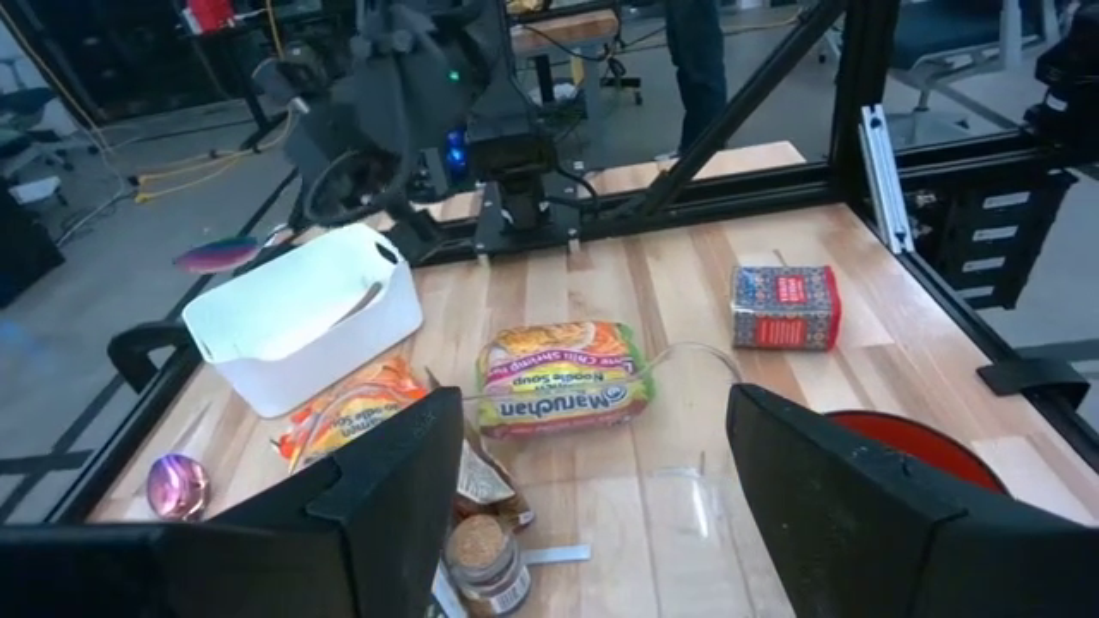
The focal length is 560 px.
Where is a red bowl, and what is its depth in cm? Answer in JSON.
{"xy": [905, 435], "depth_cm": 31.2}
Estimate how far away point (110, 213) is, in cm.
360.4
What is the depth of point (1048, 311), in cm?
151.0
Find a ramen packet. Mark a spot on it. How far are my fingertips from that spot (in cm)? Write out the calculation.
Where the fingertips would meet: at (604, 411), depth ≈ 11.0 cm
Ramen packet: at (562, 380), depth ≈ 42.6 cm
Forward = object depth - fingertip depth = 42.6 - 11.0 = 31.6 cm
Right of the fingertips ≈ -0.3 cm
Down from the fingertips ≈ 3.1 cm
Straight-line distance = sqrt(forward^2 + right^2 + down^2) = sqrt(31.6^2 + (-0.3)^2 + 3.1^2) = 31.8 cm
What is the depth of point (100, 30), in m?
4.066
